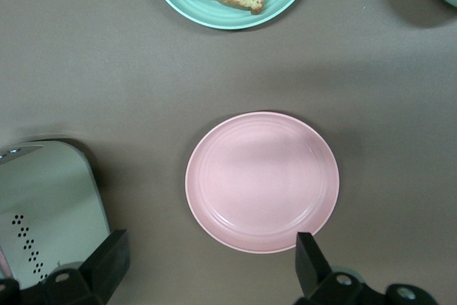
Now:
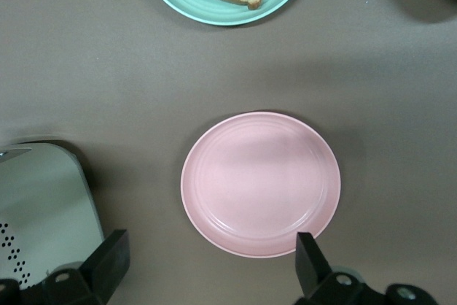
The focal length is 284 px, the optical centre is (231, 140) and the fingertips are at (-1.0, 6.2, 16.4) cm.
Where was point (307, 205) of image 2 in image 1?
[307, 202]
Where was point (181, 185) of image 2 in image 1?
[185, 183]
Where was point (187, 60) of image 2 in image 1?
[192, 62]
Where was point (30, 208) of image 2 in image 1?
[43, 202]
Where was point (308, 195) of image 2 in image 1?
[308, 193]
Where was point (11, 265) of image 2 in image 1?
[26, 254]
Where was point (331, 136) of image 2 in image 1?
[330, 136]
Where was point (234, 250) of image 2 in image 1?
[236, 246]
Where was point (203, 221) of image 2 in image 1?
[207, 218]
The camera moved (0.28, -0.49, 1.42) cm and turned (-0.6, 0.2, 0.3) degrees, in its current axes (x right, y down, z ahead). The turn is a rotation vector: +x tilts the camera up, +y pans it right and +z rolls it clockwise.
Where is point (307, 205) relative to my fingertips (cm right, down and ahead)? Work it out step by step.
In image 1: (307, 202)
Lens distortion: small
Without the rotation = (307, 202) rotated by (0.6, -0.2, -0.3) degrees = (306, 198)
Shift in y = 198 − 205 = -7 px, too small to triangulate
Depth by eye ≈ 37.5 cm
Right of the camera ≈ 10.2 cm
Down from the camera ≈ 8.6 cm
Offset = (right, down, depth) − fingertips = (10.2, 8.6, 37.5) − (-1.0, 6.2, 16.4) = (11.2, 2.4, 21.1) cm
Is that point where the fingertips would close? no
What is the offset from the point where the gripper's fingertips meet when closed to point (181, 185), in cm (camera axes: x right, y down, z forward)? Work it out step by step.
In image 1: (185, 183)
Lens distortion: small
Without the rotation = (185, 183) rotated by (0.6, -0.2, -0.3) degrees = (184, 180)
Shift in y = 180 − 185 = -5 px, too small to triangulate
Depth by eye ≈ 38.4 cm
Right of the camera = (x − centre x) × depth / focal length = (181 − 231) × 38.4 / 284 = -6.8 cm
Down from the camera = (y − centre y) × depth / focal length = (185 − 140) × 38.4 / 284 = 6.1 cm
Offset = (right, down, depth) − fingertips = (-6.8, 6.1, 38.4) − (-1.0, 6.2, 16.4) = (-5.8, -0.1, 22.0) cm
Is that point where the fingertips would close? no
